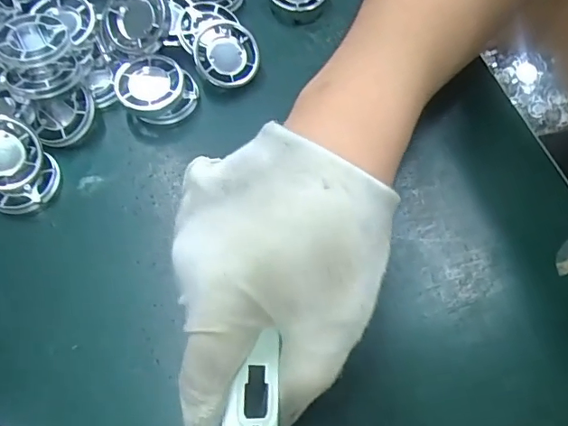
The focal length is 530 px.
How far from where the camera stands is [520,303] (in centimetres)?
25.9

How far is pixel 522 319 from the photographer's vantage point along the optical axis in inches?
10.07

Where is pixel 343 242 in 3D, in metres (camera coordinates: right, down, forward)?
(0.022, 0.011, 0.198)

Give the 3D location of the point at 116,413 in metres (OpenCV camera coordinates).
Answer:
(-0.075, 0.090, 0.235)

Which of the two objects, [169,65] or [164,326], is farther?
[169,65]

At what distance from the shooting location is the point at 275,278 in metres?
0.188

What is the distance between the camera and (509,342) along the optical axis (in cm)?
25.3

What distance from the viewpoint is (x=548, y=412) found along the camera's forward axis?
0.783ft

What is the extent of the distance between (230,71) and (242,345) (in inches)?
6.91

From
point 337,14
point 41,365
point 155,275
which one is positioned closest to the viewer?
point 41,365

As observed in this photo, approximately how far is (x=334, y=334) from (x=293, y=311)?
0.068ft

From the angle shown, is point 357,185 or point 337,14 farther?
point 337,14

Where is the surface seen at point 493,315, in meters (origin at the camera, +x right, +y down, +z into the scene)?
(0.103, 0.050, 0.258)

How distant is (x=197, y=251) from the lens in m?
0.194

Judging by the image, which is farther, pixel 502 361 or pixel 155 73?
pixel 155 73

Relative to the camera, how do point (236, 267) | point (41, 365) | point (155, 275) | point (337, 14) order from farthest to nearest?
1. point (337, 14)
2. point (155, 275)
3. point (41, 365)
4. point (236, 267)

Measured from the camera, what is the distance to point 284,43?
332 mm

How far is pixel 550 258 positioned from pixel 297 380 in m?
0.150

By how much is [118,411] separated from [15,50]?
0.193 metres

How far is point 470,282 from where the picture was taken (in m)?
0.264

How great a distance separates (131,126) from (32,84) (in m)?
0.055

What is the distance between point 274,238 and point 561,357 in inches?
6.26

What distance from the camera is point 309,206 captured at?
0.194 metres
